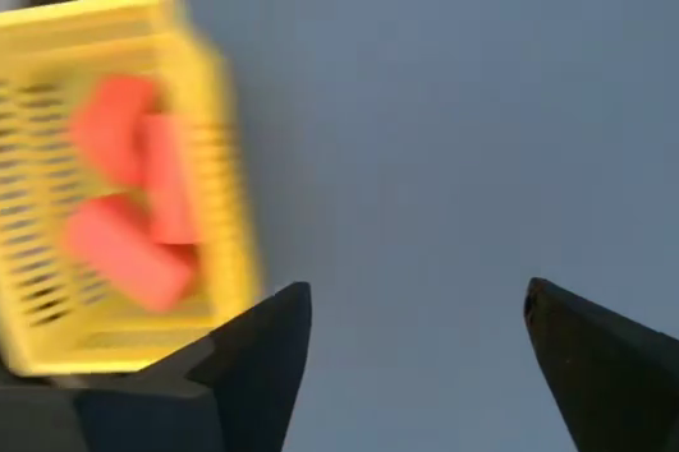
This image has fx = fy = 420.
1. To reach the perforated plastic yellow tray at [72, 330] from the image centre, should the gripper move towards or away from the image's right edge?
away from
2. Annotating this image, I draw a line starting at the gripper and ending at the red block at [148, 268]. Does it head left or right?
left
